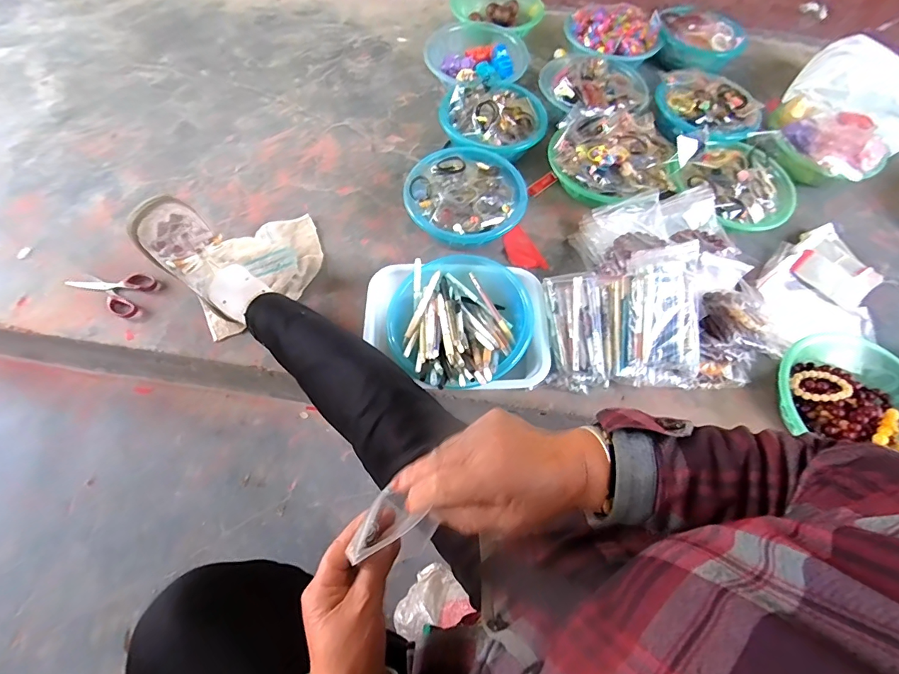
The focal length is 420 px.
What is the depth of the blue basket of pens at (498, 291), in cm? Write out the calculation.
Opposite edges: (373, 314), (536, 314)
True span across the view: about 25.5 cm
Span in the image = 536 - 373 = 163 px
Distance = focal length * true span / span in the image = 420 * 25.5 / 163 = 65.7 cm
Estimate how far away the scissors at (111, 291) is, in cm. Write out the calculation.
Opposite edges: (70, 287), (154, 278)
True span across the view: about 15.0 cm
Span in the image = sqrt((154 - 70)^2 + (287 - 278)^2) = 84 px
Distance = focal length * true span / span in the image = 420 * 15.0 / 84 = 75.0 cm
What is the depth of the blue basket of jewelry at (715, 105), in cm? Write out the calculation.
Opposite edges: (654, 102), (762, 108)
True span across the view: about 23.9 cm
Span in the image = sqrt((762 - 654)^2 + (108 - 102)^2) = 108 px
Distance = focal length * true span / span in the image = 420 * 23.9 / 108 = 92.9 cm
